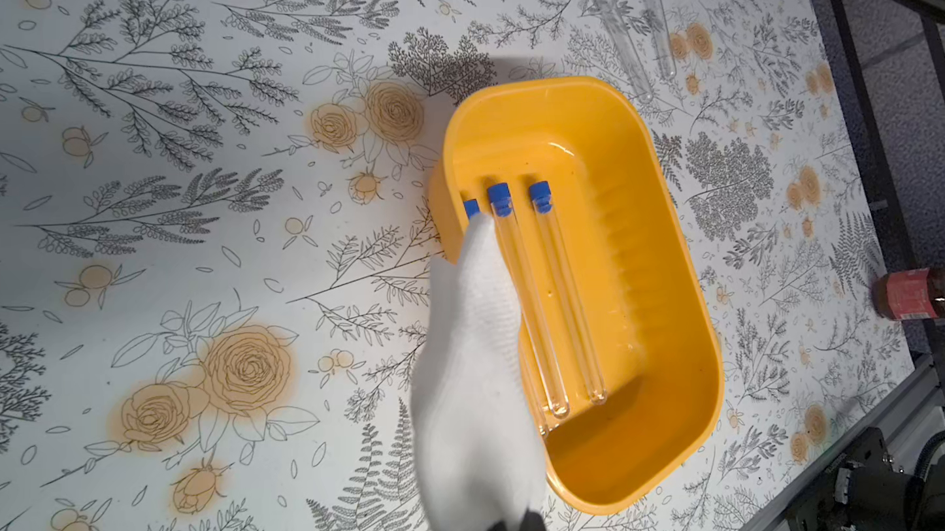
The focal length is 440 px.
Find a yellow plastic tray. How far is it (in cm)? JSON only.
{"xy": [561, 130], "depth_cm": 33.6}
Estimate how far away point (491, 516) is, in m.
0.082
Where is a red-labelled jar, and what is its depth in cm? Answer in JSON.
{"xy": [918, 294], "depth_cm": 52.5}
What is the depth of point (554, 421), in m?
0.311
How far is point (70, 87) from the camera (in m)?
0.214
